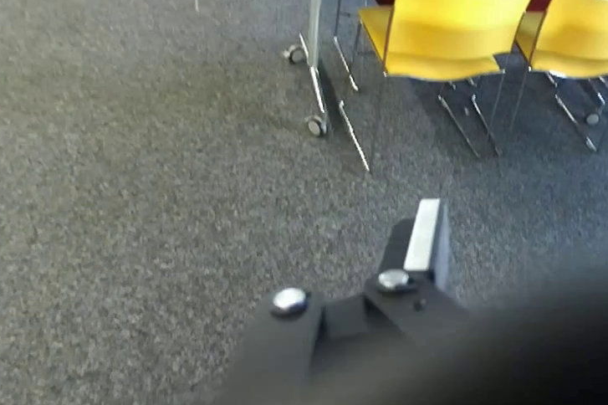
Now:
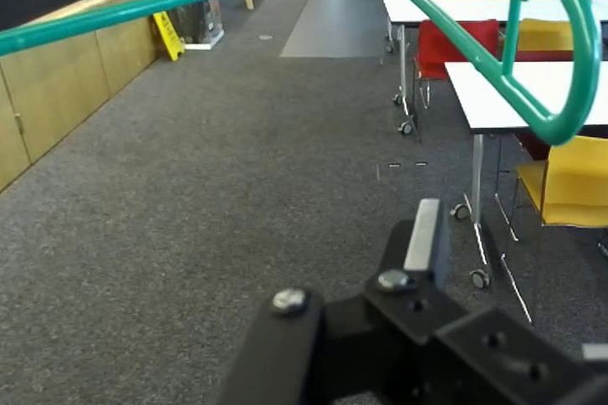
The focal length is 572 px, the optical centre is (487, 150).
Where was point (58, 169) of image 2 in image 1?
out of view
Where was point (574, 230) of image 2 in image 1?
[416, 82]
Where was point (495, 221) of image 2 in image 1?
[334, 67]
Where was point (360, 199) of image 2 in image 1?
[176, 31]
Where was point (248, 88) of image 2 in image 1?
out of view
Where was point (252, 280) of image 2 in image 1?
[40, 117]
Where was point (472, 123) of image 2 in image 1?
out of view
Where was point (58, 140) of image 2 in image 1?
out of view
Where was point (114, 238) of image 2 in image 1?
out of view
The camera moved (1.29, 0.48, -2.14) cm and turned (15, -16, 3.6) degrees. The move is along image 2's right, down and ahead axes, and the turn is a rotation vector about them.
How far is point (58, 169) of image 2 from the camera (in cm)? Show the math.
In image 1: out of view, so can't triangulate
Depth: about 296.4 cm
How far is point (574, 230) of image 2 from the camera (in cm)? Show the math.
In image 1: (416, 82)
Lens distortion: small
Without the rotation = (416, 82) rotated by (-15, 16, -3.6) degrees = (578, 233)
Parallax in x = 578 - 574 = 4 px, too small to triangulate
Depth: about 270.0 cm
